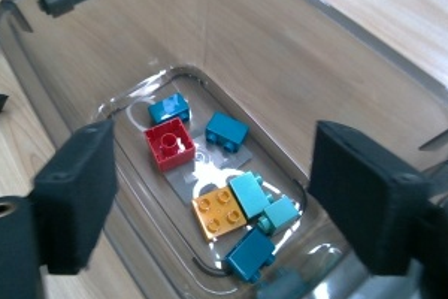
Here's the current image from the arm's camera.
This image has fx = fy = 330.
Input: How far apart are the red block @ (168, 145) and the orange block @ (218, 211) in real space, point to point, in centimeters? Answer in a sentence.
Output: A straight line from the red block @ (168, 145) to the orange block @ (218, 211) would be 6.5 centimeters long.
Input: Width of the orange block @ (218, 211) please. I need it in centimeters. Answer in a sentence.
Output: A gripper closing on the orange block @ (218, 211) needs an opening of about 3.0 centimeters.
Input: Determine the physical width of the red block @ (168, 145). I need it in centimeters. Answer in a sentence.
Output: For the red block @ (168, 145), the width is 3.5 centimeters.
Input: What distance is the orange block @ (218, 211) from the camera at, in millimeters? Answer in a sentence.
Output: The range from the camera to the orange block @ (218, 211) is 241 millimeters.
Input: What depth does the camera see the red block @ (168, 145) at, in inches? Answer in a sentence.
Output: The red block @ (168, 145) appears at a camera distance of 10.4 inches.
